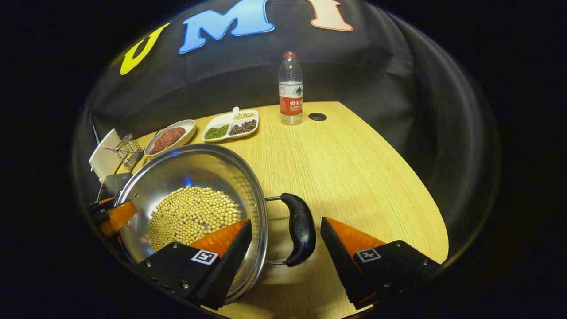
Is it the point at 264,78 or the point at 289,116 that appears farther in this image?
the point at 264,78

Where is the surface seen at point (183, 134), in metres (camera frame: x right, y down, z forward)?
(-0.321, -0.102, 0.361)

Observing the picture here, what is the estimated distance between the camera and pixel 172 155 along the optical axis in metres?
0.18

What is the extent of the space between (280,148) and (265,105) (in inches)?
10.83

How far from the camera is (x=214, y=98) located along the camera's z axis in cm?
40.1

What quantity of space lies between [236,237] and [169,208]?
0.562 ft

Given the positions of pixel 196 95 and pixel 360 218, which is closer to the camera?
pixel 360 218

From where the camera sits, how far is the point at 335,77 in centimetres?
39.0

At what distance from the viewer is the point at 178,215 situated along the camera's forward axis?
16.4 centimetres

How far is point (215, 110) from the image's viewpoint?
437 mm

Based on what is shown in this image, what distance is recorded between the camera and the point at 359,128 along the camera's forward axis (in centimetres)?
32.1

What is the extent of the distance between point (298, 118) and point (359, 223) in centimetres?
28.8

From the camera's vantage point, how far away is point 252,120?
1.143ft

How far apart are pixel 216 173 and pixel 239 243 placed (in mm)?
130

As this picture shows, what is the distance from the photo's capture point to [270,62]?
0.34 meters

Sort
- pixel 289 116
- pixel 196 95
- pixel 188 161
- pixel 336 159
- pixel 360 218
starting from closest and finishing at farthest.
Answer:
pixel 360 218 < pixel 188 161 < pixel 336 159 < pixel 289 116 < pixel 196 95

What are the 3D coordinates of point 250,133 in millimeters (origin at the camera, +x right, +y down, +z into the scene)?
(-75, -76, 308)

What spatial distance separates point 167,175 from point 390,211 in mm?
369

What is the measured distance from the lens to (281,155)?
0.26 m

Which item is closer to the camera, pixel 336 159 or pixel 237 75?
pixel 336 159

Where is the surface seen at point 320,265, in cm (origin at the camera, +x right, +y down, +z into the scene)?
(4.1, 12.9, 11.4)

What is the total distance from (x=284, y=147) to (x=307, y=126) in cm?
10.6

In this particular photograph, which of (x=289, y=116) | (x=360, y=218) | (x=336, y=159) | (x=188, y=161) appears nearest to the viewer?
(x=360, y=218)
